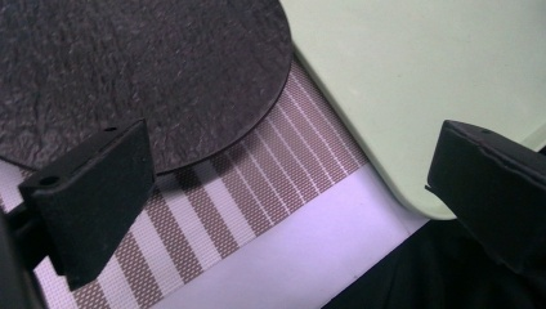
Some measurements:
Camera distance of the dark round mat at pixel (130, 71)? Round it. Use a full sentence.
The range from the camera to the dark round mat at pixel (130, 71) is 18 centimetres.
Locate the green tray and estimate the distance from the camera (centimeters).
(414, 77), 24 centimetres
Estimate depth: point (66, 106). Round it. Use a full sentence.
From where the picture was taken, point (66, 106) is about 16 centimetres away.
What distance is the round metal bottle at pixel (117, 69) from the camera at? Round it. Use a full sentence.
No round metal bottle in view, so I can't say.
